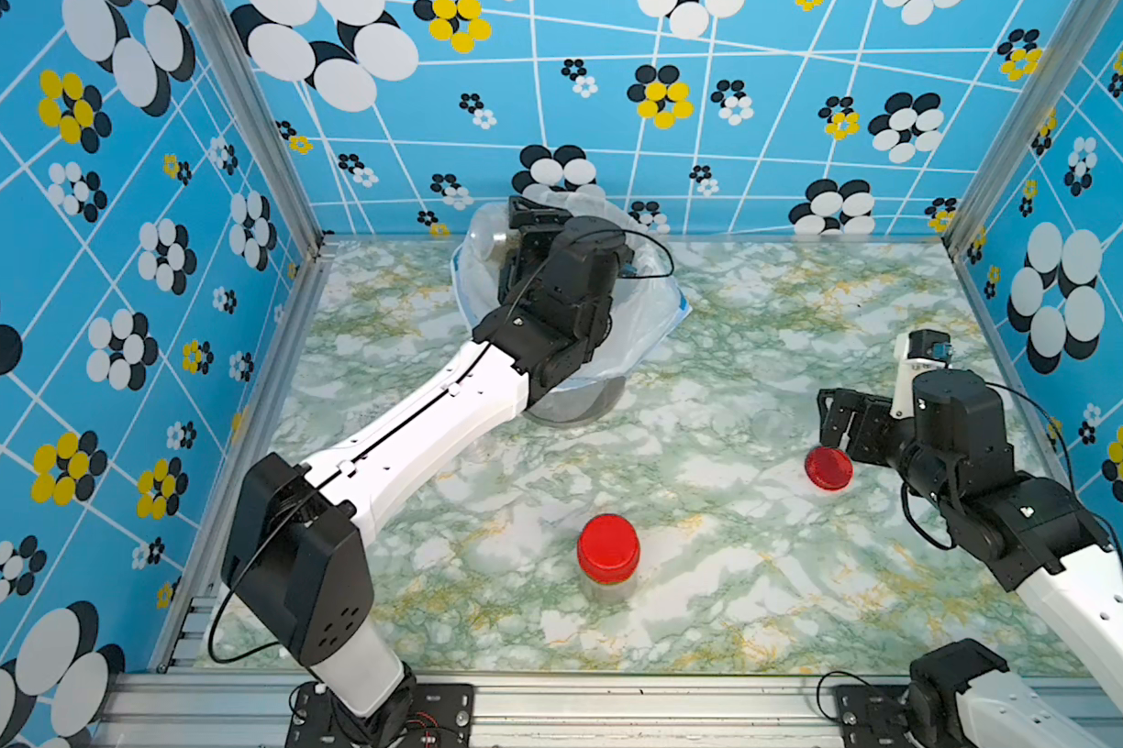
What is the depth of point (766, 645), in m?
0.806
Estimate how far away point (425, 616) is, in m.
0.827
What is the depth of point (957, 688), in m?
0.633
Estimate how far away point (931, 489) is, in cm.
59.4
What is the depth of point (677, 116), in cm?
108.1
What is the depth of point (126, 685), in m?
0.795
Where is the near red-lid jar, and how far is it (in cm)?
(608, 547), 75.3 cm
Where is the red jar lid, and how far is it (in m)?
(831, 469), 0.929 m
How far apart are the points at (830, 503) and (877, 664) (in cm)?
19.6
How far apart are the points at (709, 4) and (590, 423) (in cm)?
61.9
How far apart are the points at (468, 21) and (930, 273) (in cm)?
87.3
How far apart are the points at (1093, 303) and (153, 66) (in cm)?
128.1
